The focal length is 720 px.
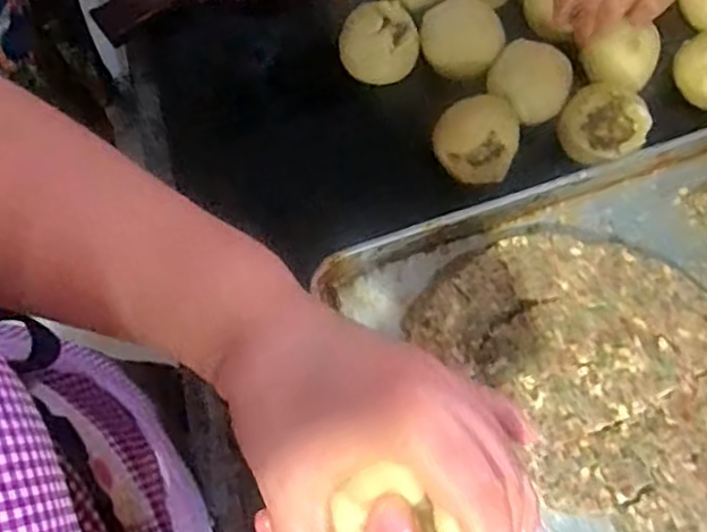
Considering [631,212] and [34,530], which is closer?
[34,530]

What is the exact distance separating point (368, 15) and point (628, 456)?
0.44 meters

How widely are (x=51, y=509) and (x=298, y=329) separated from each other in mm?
114

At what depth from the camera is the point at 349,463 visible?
28.2cm

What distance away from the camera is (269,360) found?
0.29m

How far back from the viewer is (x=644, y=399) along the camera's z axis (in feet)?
1.90

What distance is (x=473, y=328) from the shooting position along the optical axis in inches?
23.39

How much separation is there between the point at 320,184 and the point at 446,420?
541mm

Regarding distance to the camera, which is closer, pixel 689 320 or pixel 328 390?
pixel 328 390

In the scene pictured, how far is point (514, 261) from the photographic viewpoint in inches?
24.06

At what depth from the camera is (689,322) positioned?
0.59m

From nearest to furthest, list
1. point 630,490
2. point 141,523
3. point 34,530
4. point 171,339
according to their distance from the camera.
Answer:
1. point 34,530
2. point 171,339
3. point 141,523
4. point 630,490

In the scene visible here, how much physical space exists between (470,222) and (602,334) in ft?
0.49

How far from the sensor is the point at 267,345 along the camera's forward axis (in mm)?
292

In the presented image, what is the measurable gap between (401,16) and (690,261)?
35.0 centimetres

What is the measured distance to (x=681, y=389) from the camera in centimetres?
57.9

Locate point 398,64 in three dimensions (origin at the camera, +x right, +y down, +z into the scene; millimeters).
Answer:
(43, -192, 665)

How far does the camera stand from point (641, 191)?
26.16 inches

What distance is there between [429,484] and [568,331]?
356 millimetres

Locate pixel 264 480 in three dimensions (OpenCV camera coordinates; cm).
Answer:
(-3.5, 8.3, 29.0)

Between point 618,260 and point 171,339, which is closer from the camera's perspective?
point 171,339

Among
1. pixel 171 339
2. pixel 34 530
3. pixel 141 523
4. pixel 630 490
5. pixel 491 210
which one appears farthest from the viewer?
pixel 491 210

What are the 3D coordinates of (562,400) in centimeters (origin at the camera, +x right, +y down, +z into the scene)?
(16.7, 10.7, 58.2)
